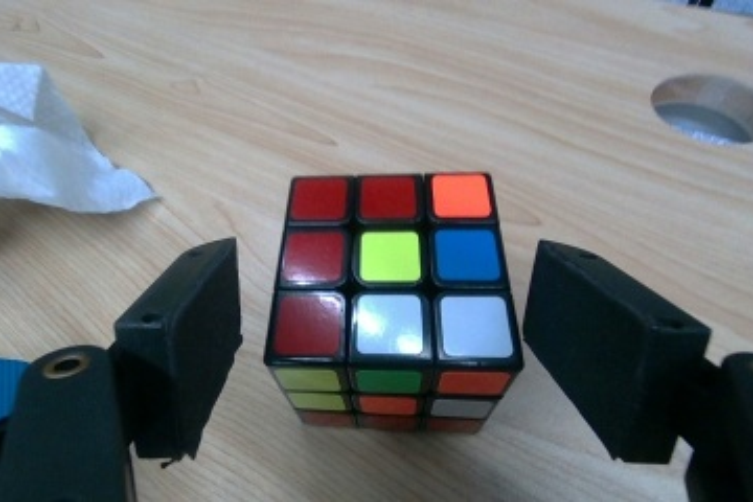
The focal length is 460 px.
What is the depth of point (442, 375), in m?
0.084
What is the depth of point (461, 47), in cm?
25.4
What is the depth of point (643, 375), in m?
0.069
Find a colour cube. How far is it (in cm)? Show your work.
Position in the image: (392, 348)
Endpoints: (272, 303), (511, 303)
Span in the image = 511 - 272 = 239 px
Physical span ≈ 4.4 cm
Depth = focal length · physical span / span in the image = 460 · 4.4 / 239 = 8.5 cm
